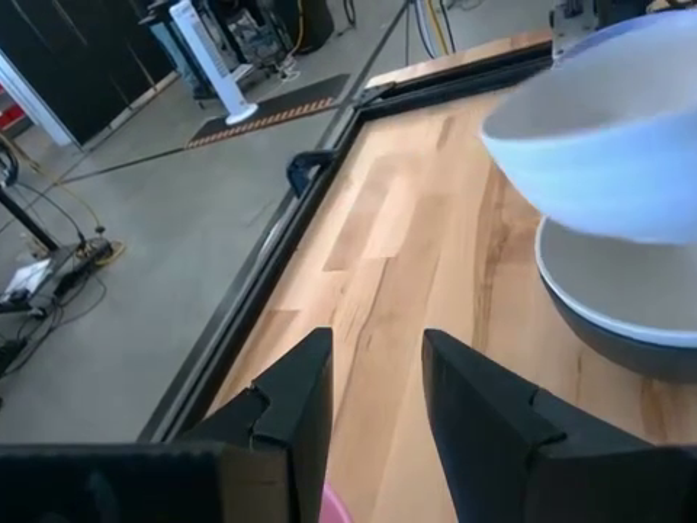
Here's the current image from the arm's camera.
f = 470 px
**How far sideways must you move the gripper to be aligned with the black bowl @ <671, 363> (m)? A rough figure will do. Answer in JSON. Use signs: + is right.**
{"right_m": 0.16}

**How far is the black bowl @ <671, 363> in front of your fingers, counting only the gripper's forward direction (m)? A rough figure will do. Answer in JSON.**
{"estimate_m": 0.11}

